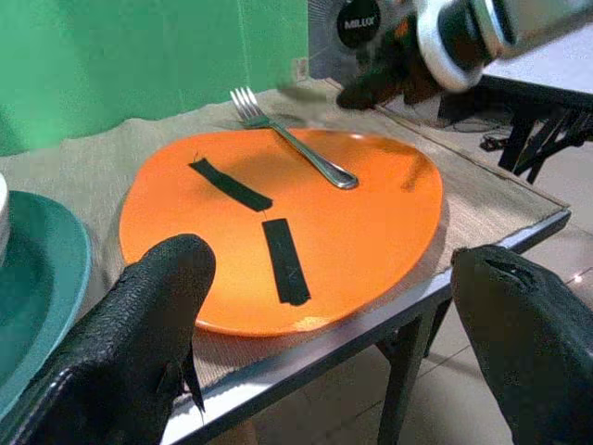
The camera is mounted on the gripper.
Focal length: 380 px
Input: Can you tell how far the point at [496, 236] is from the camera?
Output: About 25.0 centimeters.
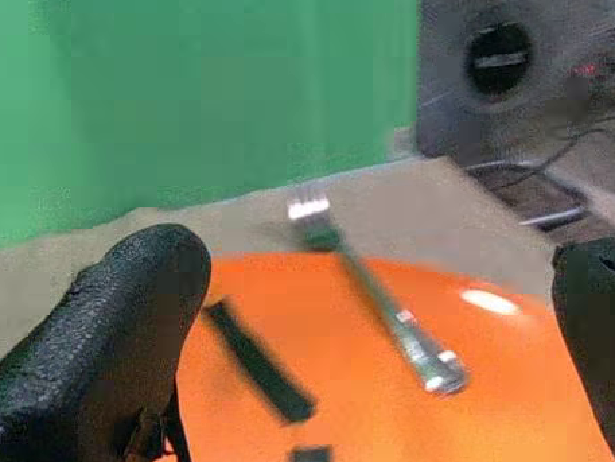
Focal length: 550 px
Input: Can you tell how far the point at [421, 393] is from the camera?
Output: About 24.0 centimeters.
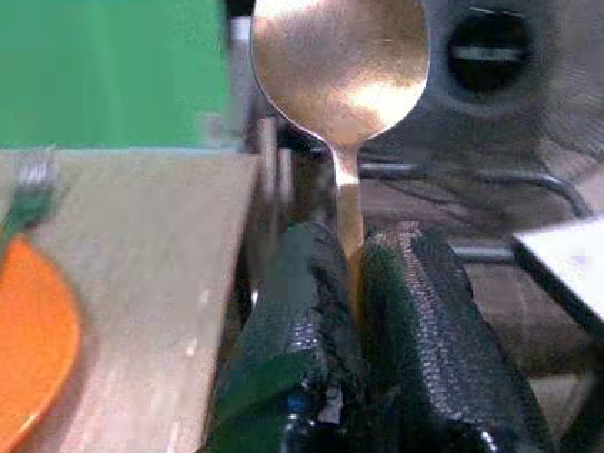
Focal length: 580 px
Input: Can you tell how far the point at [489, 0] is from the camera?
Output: About 60.5 centimeters.
